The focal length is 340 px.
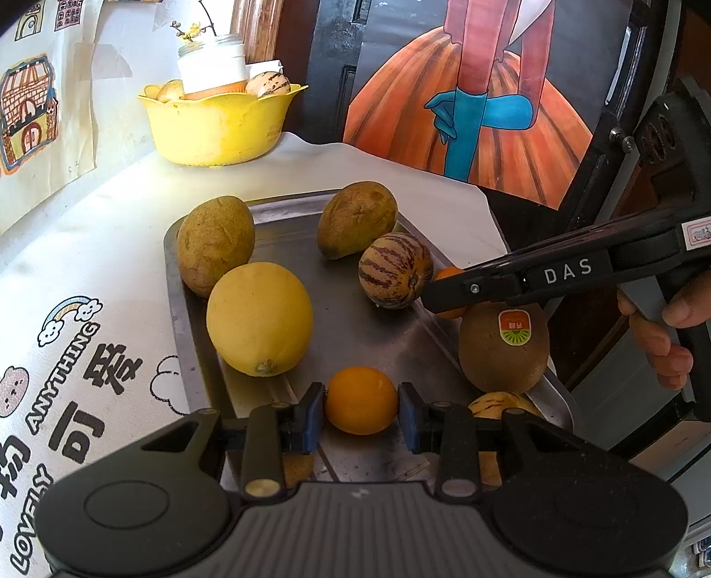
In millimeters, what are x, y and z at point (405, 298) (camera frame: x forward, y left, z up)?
(213, -32, -6)

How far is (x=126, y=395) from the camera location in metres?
0.145

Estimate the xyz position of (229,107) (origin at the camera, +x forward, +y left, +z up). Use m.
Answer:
(0.294, 0.130, 0.190)

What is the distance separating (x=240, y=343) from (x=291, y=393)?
0.044 metres

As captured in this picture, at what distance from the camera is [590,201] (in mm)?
753

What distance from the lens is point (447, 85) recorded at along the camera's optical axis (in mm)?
609

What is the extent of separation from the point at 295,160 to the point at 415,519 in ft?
1.431

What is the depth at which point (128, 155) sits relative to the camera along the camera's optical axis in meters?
0.348

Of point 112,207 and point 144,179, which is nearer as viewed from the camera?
point 112,207

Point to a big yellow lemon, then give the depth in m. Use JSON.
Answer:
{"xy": [259, 318], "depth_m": 0.148}

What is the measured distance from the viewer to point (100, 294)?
192 mm

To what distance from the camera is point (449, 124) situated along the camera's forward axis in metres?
0.669

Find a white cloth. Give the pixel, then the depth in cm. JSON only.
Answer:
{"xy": [87, 358], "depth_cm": 15.3}

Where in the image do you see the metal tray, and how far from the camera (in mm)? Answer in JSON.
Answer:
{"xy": [358, 322], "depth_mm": 219}

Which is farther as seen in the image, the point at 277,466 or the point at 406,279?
the point at 406,279

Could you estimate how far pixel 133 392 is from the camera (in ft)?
0.484

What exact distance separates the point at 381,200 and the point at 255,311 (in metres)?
0.141

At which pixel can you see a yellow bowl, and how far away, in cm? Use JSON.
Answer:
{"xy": [218, 126], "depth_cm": 30.9}

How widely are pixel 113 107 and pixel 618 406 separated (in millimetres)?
1093

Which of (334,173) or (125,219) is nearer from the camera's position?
(125,219)

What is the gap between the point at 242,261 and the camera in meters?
0.208

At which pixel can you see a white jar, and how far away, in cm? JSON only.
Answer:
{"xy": [212, 65], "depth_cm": 29.1}
